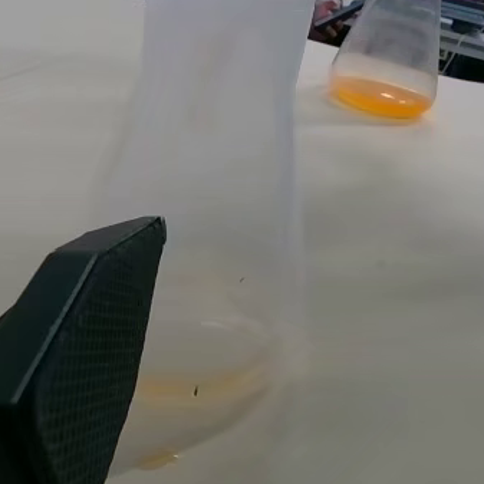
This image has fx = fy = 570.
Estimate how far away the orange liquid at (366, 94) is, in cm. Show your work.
True span ≈ 9.3 cm
Edges: (331, 84), (425, 111)
Apparent span = √((425 - 331)² + (111 - 84)²) = 98 px
Distance from the camera = focal length × true span / apparent span = 570 × 9.3 / 98 = 54.1 cm
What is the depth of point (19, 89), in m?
0.396
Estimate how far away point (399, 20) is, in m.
0.498
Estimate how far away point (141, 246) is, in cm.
9.1
